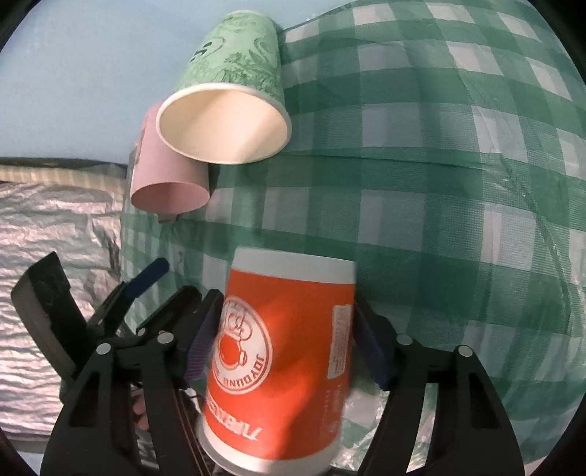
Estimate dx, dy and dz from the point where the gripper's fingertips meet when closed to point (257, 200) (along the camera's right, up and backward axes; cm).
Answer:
(-2.1, 6.4, -3.5)

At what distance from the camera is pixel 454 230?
8.9 centimetres

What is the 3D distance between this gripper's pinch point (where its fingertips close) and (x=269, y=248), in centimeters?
4.2

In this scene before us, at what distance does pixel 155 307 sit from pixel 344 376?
290 millimetres

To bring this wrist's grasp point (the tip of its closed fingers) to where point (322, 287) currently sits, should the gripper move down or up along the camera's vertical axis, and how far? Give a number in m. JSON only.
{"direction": "up", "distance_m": 0.018}

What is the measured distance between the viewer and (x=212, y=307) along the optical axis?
9.7 centimetres

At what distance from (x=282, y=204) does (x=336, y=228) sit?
4.2 centimetres

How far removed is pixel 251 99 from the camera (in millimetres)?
150

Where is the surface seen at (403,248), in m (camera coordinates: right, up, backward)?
(0.061, -0.005, -0.105)

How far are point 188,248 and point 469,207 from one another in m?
0.235

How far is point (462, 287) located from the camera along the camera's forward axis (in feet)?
0.279

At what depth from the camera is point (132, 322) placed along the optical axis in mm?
365

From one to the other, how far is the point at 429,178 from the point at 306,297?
0.087m

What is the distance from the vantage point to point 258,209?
6.43 inches

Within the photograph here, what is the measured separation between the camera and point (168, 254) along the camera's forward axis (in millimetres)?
246

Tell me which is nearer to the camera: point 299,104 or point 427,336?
point 427,336

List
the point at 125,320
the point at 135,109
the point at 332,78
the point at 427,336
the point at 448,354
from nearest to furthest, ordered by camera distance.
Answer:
the point at 448,354 → the point at 427,336 → the point at 332,78 → the point at 135,109 → the point at 125,320

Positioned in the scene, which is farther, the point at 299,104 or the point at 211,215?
the point at 211,215

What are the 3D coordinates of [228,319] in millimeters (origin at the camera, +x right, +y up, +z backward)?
(-23, -33, -86)

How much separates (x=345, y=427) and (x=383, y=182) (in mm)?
165

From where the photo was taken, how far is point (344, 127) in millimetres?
125

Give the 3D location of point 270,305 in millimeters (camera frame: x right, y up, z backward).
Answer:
(-5, -25, -81)

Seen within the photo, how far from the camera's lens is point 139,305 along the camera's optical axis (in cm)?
33.0

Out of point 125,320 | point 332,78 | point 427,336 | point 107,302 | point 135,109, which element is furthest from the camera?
point 125,320

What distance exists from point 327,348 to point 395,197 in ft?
0.269

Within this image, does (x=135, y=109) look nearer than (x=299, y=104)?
No

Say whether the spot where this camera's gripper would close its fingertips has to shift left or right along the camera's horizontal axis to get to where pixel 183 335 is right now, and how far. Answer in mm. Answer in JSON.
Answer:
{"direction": "left", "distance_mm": 40}
